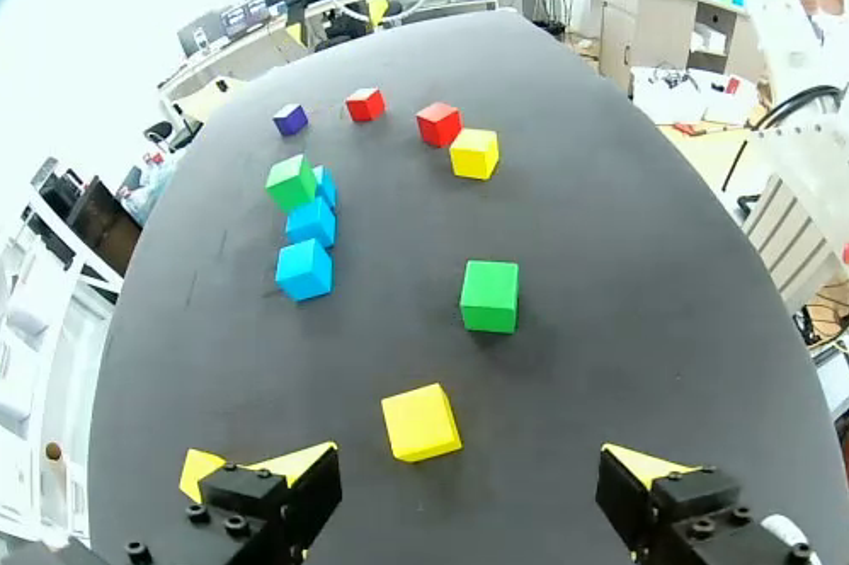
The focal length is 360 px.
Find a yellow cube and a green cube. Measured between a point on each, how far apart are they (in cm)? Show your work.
Yellow cube: at (422, 431), depth ≈ 16.2 cm
Green cube: at (490, 285), depth ≈ 19.6 cm
Difference in the image plane ≈ 7.9 cm
Depth difference = 19.6 − 16.2 = 3.4 cm
Total distance = √(difference in the image plane² + depth difference²) = √(7.9² + 3.4²) = 8.6 cm
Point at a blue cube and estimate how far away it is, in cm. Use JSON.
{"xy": [305, 268], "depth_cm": 22.1}
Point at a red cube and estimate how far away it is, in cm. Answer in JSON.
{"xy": [441, 119], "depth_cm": 28.6}
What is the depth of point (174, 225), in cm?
33.8
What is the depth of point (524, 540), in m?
0.157
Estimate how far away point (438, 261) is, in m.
0.245
